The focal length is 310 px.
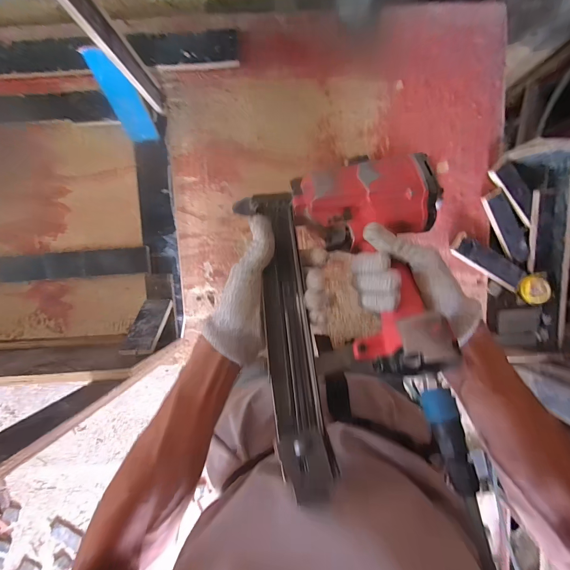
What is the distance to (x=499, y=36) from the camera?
0.655 m

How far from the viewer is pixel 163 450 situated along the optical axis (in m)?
0.296

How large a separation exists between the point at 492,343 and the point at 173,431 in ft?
1.078

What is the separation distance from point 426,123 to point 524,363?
2.035ft

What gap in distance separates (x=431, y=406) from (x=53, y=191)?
2.863 feet

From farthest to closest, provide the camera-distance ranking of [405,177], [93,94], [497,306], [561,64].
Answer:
[561,64] → [497,306] → [93,94] → [405,177]

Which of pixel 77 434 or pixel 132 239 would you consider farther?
pixel 77 434

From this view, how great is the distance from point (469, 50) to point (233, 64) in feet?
1.687

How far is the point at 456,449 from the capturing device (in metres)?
0.242

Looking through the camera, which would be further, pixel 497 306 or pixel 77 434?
pixel 77 434

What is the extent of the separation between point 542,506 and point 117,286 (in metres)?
0.811

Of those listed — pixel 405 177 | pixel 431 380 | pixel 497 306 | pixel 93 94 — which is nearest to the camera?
pixel 431 380

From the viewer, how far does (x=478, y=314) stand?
29.8 centimetres

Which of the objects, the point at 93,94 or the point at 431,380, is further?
the point at 93,94

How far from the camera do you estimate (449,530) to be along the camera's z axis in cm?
22.1

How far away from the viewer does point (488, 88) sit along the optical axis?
2.182ft

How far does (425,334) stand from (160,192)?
0.660 metres

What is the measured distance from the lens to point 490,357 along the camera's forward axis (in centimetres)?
30.3

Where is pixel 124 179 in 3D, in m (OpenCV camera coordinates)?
(-0.379, -0.251, 0.722)

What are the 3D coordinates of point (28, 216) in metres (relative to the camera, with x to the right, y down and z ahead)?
(-0.617, -0.164, 0.735)

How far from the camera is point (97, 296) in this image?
0.749m

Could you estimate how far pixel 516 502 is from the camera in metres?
0.304

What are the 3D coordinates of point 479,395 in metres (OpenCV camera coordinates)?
(0.194, 0.111, 0.305)
